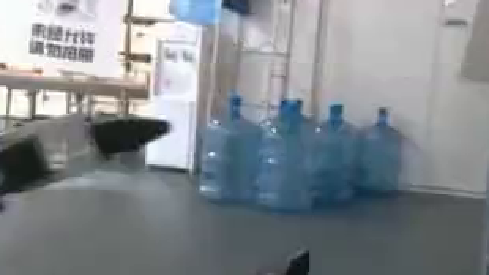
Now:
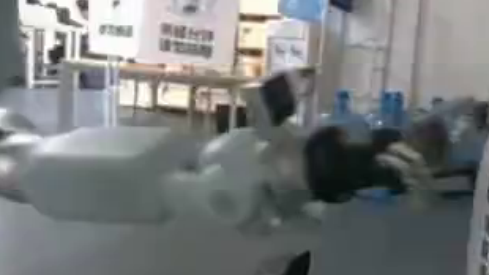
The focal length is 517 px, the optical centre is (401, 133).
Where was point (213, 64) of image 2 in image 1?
[94, 69]
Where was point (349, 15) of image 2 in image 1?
[245, 19]
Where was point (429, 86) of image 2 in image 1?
[330, 93]
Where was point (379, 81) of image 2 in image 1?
[278, 88]
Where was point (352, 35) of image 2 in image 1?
[249, 40]
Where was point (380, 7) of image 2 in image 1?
[279, 11]
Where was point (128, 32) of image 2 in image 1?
out of view
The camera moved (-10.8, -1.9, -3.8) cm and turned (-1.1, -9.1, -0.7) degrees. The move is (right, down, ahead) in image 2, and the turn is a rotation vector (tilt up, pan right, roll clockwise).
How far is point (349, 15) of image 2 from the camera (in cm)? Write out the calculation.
Same point in image 1: (245, 19)
Lens distortion: small
With the camera's turn undone = (245, 19) rotated by (1.1, 9.1, 0.7) degrees = (332, 11)
Parallax in x = 332 - 349 = -17 px
Pixels from centre = 332 - 401 = -69 px
Depth = (focal length * move right - pixels from centre * move ahead) / parallax = (517 * (-10.8) - (-69) * (-3.8)) / (-17) = (-5583.6 - 262.2) / (-17) = -5845.8 / (-17) = 343.9 cm
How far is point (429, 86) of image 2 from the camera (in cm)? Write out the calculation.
Same point in image 1: (330, 93)
Lens distortion: small
With the camera's turn undone = (330, 93) rotated by (1.1, 9.1, 0.7) degrees = (413, 83)
Parallax in x = 413 - 429 = -16 px
Pixels from centre = 413 - 401 = 12 px
Depth = (focal length * move right - pixels from centre * move ahead) / parallax = (517 * (-10.8) - 12 * (-3.8)) / (-16) = (-5583.6 - (-45.6)) / (-16) = -5538 / (-16) = 346.1 cm
